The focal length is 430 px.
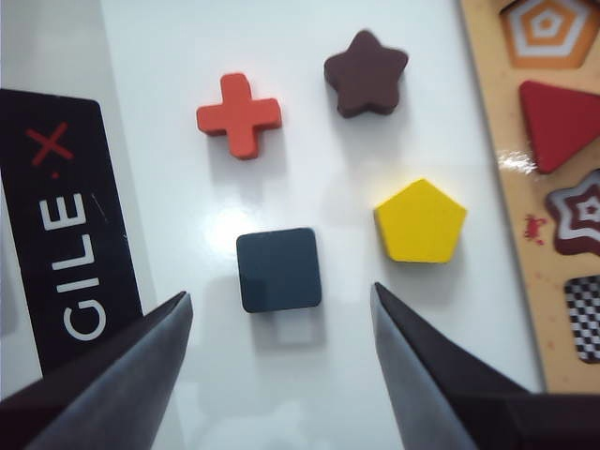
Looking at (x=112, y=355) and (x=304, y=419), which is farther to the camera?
(x=304, y=419)

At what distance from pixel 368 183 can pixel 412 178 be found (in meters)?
0.020

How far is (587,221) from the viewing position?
0.581 feet

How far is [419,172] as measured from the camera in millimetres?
195

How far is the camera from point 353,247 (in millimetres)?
198

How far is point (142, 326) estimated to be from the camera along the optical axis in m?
0.090

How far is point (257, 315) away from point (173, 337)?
103mm

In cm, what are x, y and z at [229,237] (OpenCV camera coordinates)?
(-3.6, 0.7, 20.1)

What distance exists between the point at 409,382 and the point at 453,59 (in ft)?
0.519

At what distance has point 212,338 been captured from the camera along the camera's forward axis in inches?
7.99

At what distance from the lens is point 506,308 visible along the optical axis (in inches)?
7.43

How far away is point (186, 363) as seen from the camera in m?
0.204

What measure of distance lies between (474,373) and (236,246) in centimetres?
13.2

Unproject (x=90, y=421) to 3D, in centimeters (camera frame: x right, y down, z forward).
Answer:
(-3.4, 3.1, 6.7)

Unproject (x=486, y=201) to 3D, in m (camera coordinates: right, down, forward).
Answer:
(0.080, -0.010, 0.189)

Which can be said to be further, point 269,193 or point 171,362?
point 269,193

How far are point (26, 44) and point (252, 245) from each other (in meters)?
0.149

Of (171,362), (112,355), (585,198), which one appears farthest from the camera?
(585,198)

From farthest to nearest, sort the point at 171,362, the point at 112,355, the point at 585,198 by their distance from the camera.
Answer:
1. the point at 585,198
2. the point at 171,362
3. the point at 112,355

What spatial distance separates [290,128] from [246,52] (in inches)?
1.62

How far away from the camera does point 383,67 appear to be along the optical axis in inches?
7.20

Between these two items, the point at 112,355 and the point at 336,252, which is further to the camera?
the point at 336,252

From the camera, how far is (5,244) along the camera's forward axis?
0.211m
